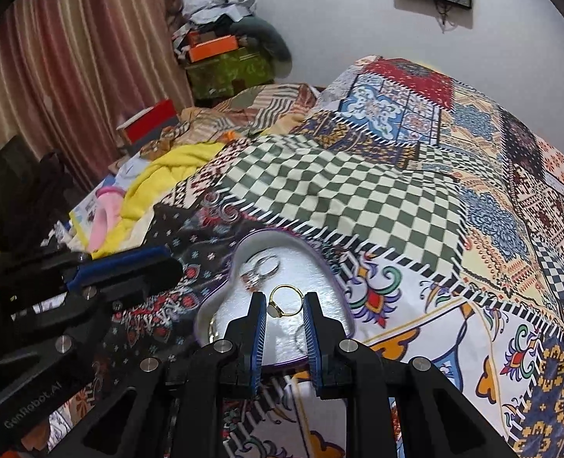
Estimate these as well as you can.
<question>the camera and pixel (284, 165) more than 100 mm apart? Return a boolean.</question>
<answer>true</answer>
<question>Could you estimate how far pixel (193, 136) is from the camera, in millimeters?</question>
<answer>About 695 mm.</answer>
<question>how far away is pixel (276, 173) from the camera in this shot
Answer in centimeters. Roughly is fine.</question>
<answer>25 cm.</answer>
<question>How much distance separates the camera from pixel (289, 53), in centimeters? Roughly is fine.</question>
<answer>It's about 128 cm away.</answer>
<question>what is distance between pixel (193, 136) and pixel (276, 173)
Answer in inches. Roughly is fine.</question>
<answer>roughly 23 in</answer>
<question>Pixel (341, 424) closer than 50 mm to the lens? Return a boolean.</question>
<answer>false</answer>
